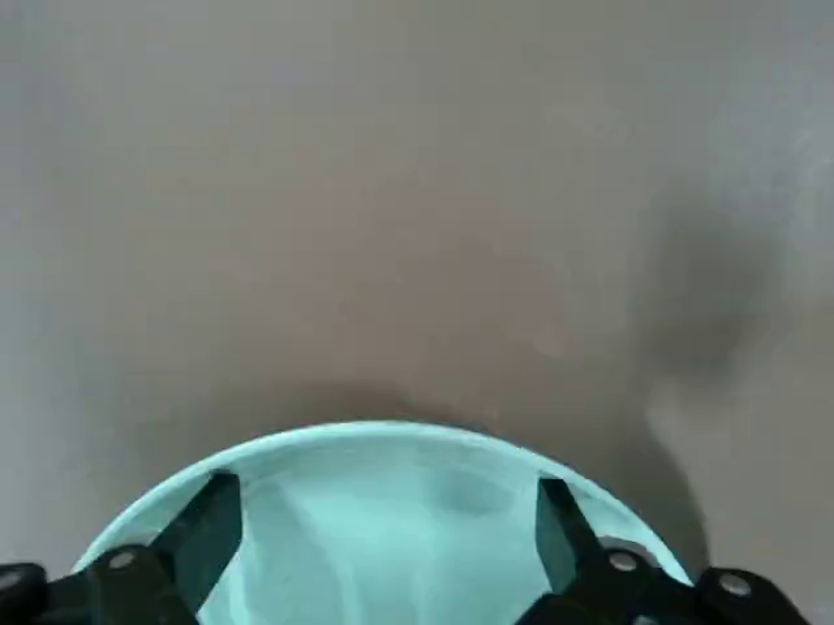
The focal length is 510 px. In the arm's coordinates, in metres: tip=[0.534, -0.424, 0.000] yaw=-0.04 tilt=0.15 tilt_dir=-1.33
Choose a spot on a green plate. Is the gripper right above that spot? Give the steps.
Green plate: at (391, 534)
Going straight down, the gripper lands at: (392, 483)
Error right in the image ≈ 0.000 m
Error up in the image ≈ -0.016 m
Image right, in the arm's axes = (cos(yaw), sin(yaw)) = (cos(-0.04), sin(-0.04)) = (0.999, -0.040)
Image up, in the arm's axes = (-sin(yaw), cos(yaw)) = (0.040, 0.999)
Move = error right × image right + error up × image up = 0.000 × (0.999, -0.040) + (-0.016) × (0.040, 0.999) = (-0.001, -0.016) m
Target = tip + move = (0.534, -0.424) + (-0.001, -0.016) = (0.533, -0.440) m
Distance to move = √((-0.001)² + (-0.016)²) = 0.016 m
Lined up (within 0.02 m)? 0.016 < 0.02, so yes
